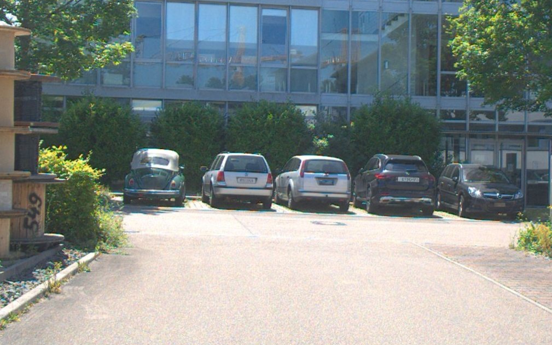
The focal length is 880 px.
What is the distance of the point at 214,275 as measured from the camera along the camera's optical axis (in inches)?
441

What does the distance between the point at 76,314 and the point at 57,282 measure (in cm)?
132

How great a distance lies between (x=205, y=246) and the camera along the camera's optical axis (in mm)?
14533

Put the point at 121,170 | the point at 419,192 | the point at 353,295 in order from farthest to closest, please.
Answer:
the point at 121,170 → the point at 419,192 → the point at 353,295

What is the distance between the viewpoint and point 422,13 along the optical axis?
34.9 m

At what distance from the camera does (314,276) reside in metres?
11.3

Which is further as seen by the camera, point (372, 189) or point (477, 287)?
point (372, 189)

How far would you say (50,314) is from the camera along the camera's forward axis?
27.9 ft

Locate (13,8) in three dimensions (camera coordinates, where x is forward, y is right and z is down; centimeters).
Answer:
(2328, -683, -408)

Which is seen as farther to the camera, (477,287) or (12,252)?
(12,252)

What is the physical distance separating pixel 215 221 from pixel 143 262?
7362 mm

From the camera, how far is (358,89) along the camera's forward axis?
3678 cm

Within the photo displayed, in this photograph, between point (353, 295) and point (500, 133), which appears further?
point (500, 133)

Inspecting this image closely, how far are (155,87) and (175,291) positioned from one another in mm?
24415

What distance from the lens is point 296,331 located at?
25.8ft

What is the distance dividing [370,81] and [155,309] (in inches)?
1131

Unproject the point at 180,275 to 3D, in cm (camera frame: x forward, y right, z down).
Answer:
(1121, -119, 124)

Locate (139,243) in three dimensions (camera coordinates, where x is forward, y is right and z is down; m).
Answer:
(14.64, -2.24, 1.11)

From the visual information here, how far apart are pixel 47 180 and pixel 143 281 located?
2448 millimetres

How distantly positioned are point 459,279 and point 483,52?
1948 centimetres

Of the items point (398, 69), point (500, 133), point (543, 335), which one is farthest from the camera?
point (398, 69)

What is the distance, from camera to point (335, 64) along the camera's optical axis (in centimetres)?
3809

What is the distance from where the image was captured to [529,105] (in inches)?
1171
